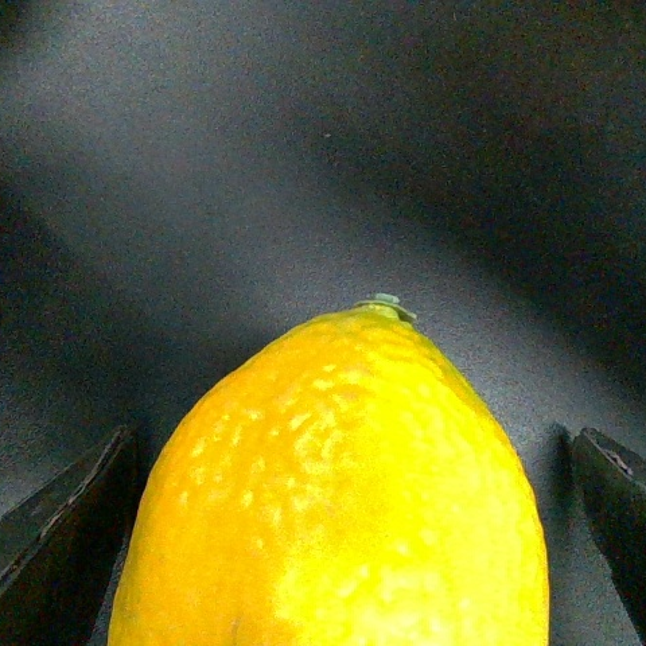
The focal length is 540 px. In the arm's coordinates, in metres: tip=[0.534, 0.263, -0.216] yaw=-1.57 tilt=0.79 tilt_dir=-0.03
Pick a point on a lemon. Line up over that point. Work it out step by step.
Lemon: at (339, 486)
Where the gripper would land: (346, 450)
Offset right in the image ≈ -0.006 m
Offset up in the image ≈ -0.006 m
Image right, in the arm's axes = (cos(yaw), sin(yaw)) = (cos(-1.57), sin(-1.57)) = (0.001, -1.000)
Image up, in the arm's axes = (-sin(yaw), cos(yaw)) = (1.000, 0.001)
Move = offset right · image right + offset up · image up = -0.006 · (0.001, -1.000) + (-0.006) · (1.000, 0.001) = (-0.006, 0.006) m
New position = tip + move = (0.534, 0.263) + (-0.006, 0.006) = (0.528, 0.269) m
Length of the move = √((-0.006)² + 0.006²) = 0.008 m
Already lined up (within 0.02 m)? 0.008 < 0.02, so yes
